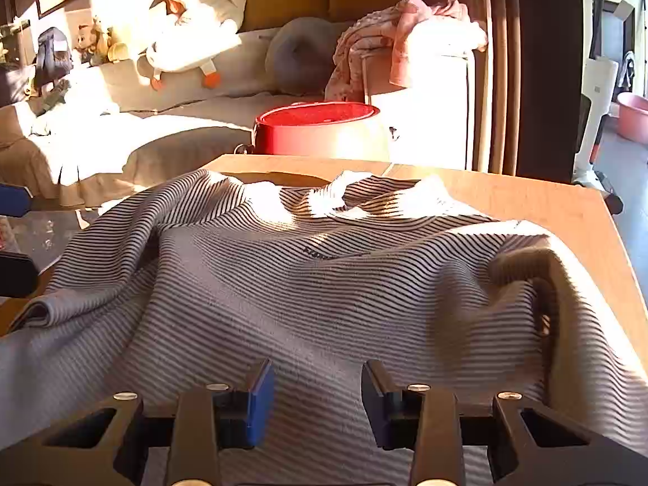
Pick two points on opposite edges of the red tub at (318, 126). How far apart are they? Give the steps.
Actual size ~ 22.6 cm
Edges: (254, 126), (388, 132)
Size in pixels = sqrt((388 - 254)**2 + (132 - 126)**2) = 134 px
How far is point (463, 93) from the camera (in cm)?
78.3
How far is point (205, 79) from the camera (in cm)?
158.8
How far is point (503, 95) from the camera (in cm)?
86.8
